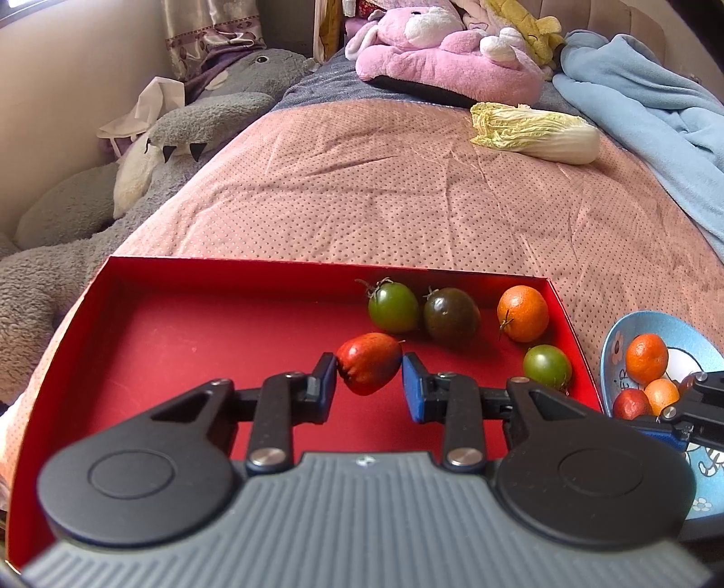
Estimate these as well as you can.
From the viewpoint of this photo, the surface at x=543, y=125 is 39.5 cm away.
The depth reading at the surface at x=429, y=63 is 49.0 cm.
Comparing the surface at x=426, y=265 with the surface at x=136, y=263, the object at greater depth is the surface at x=426, y=265.
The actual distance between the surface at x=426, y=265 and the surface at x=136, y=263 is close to 22.6 cm.
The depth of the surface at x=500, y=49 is 42.1 cm.
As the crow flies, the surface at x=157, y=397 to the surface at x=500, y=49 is 61.5 cm.
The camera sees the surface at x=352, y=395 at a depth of 18.5 cm.
